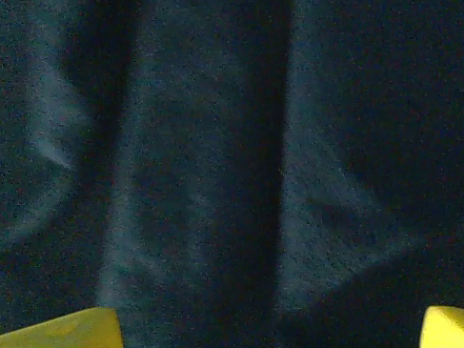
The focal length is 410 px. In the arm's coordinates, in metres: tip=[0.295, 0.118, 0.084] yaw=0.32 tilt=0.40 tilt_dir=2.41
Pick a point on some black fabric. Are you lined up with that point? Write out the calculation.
Black fabric: at (268, 139)
Where the gripper would land: (304, 248)
Gap right in the picture ≈ -0.013 m
Gap up in the picture ≈ 0.041 m
Picture right, in the arm's axes = (cos(yaw), sin(yaw)) = (cos(0.32), sin(0.32)) = (0.949, 0.315)
Picture up, in the arm's axes = (-sin(yaw), cos(yaw)) = (-0.315, 0.949)
Move = gap right × picture right + gap up × picture up = -0.013 × (0.949, 0.315) + 0.041 × (-0.315, 0.949) = (-0.025, 0.035) m
New position = tip + move = (0.295, 0.118) + (-0.025, 0.035) = (0.270, 0.153) m
Length of the move = √((-0.025)² + 0.035²) = 0.043 m
Lined up (within 0.02 m)? 0.043 ≥ 0.02, so no
